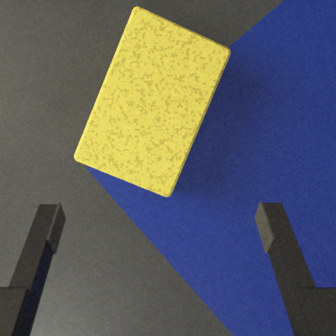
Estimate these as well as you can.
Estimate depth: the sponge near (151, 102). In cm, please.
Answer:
20.3 centimeters
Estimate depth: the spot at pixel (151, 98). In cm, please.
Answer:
20.2 centimeters
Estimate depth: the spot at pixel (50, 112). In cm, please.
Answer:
22.8 centimeters
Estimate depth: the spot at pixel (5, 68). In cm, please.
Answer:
22.1 centimeters
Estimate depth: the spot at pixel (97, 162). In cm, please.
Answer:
20.1 centimeters
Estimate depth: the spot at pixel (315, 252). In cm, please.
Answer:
26.4 centimeters
